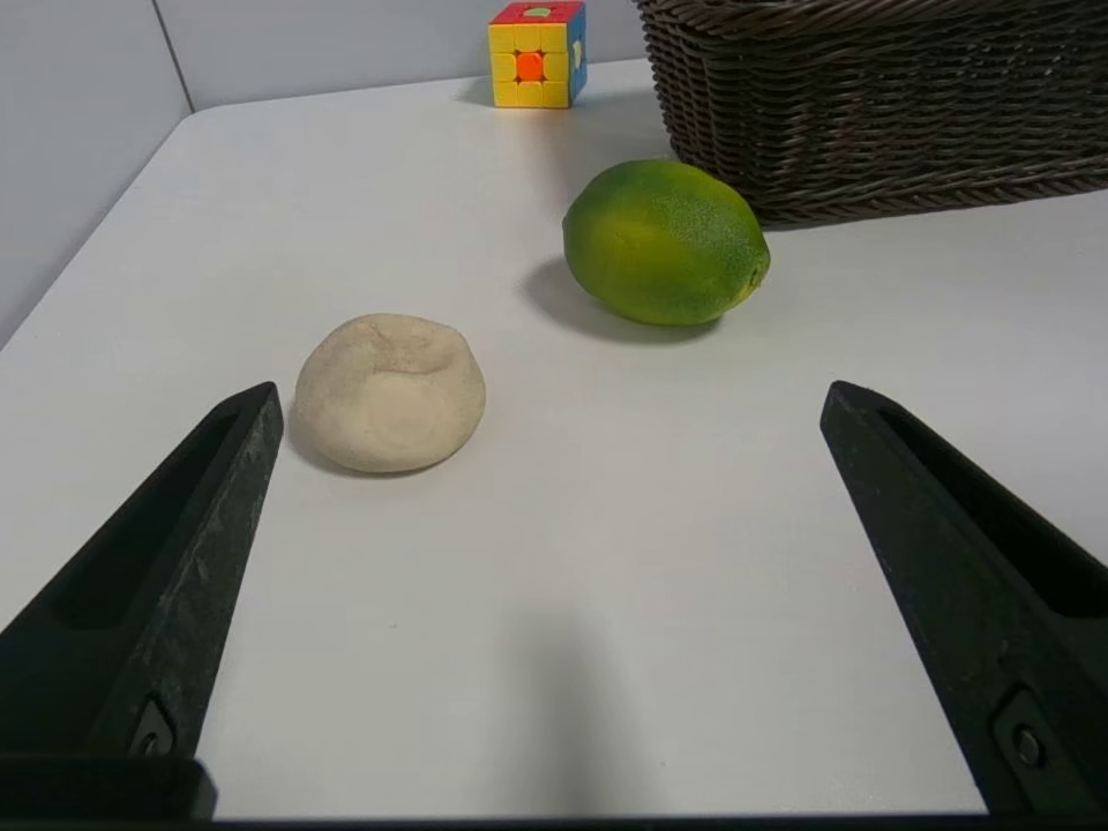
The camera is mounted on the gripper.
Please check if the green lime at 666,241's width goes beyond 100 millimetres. no
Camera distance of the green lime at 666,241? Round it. Measured from the camera, the green lime at 666,241 is 27 centimetres away.
